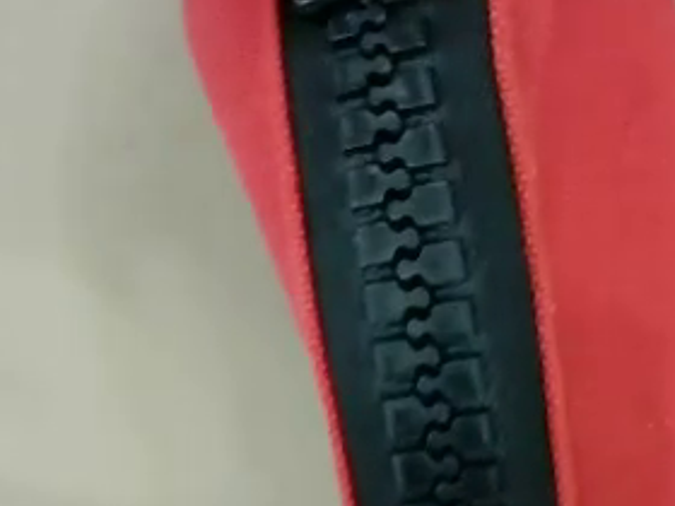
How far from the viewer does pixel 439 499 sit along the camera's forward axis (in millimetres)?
118

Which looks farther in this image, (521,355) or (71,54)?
(71,54)

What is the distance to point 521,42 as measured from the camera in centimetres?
11.1

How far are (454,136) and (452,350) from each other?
0.03m

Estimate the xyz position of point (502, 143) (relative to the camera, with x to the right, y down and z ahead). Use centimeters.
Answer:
(2.1, -1.4, 10.9)

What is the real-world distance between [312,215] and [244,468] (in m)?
0.15

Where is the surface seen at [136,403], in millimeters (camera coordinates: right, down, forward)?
(-62, 45, 261)

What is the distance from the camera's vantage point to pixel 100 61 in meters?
0.23

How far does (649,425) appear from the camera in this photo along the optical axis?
0.13 metres

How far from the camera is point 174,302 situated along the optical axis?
9.65 inches

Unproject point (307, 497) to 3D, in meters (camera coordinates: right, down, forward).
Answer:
(-0.010, 0.069, 0.244)

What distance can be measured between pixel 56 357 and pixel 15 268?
0.03 meters

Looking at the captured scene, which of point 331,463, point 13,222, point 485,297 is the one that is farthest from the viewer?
point 13,222

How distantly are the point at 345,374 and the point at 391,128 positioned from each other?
0.03 meters

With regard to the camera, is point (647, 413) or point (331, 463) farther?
point (331, 463)

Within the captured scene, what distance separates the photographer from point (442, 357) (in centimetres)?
11.4

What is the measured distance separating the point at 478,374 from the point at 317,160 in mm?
36

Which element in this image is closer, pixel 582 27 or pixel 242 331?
pixel 582 27

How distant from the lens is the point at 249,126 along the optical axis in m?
0.12

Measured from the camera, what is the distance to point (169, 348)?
250mm

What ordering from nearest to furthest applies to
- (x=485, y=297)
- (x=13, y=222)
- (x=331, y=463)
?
(x=485, y=297) → (x=331, y=463) → (x=13, y=222)

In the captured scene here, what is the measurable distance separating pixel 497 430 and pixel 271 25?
0.209 feet

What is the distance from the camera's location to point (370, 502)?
121 millimetres
